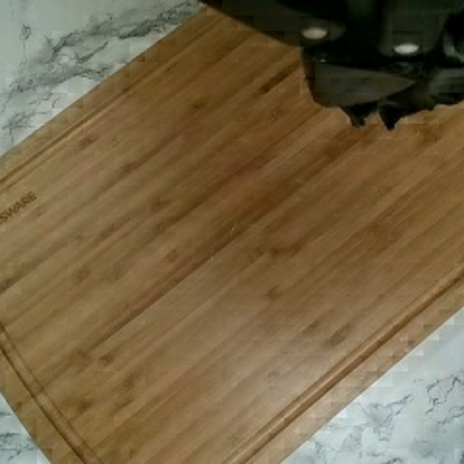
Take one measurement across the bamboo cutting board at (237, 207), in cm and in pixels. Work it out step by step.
Actual span ≈ 29.4 cm
Endpoints: (129, 63), (370, 383)
Span in pixels = √((370 - 129)² + (383 - 63)²) = 401 px
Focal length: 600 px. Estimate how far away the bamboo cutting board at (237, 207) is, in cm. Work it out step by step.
Distance = focal length × actual span / span in pixels = 600 × 29.4 / 401 = 44.0 cm
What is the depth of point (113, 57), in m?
0.474
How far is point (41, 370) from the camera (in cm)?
41.3
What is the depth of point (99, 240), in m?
0.429
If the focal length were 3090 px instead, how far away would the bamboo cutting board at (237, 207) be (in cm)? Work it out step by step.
Distance = focal length × actual span / span in pixels = 3090 × 29.4 / 401 = 226.5 cm
